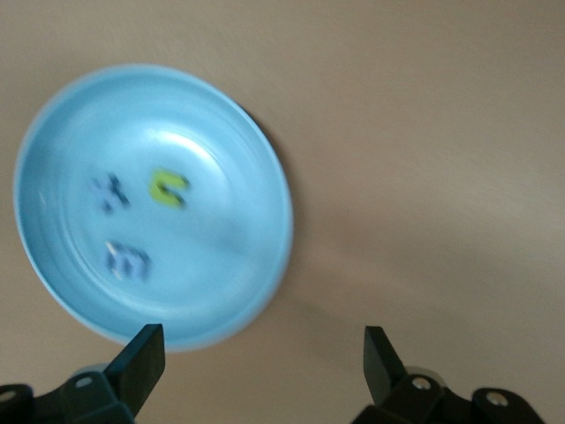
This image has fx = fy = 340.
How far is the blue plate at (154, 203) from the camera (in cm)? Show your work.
Actual size: about 19.9 cm
Opposite edges: (13, 190), (292, 224)
Size in pixels = sqrt((292 - 13)^2 + (224 - 190)^2) = 281 px
Distance = focal length * actual size / size in pixels = 340 * 19.9 / 281 = 24.1 cm
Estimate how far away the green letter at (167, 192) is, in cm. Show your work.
Actual size: about 2.4 cm
Opposite edges: (163, 204), (174, 173)
Size in pixels = sqrt((174 - 163)^2 + (204 - 173)^2) = 33 px
Distance = focal length * actual size / size in pixels = 340 * 2.4 / 33 = 24.7 cm
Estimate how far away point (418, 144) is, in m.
0.24
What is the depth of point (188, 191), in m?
0.25
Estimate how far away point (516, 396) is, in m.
0.10
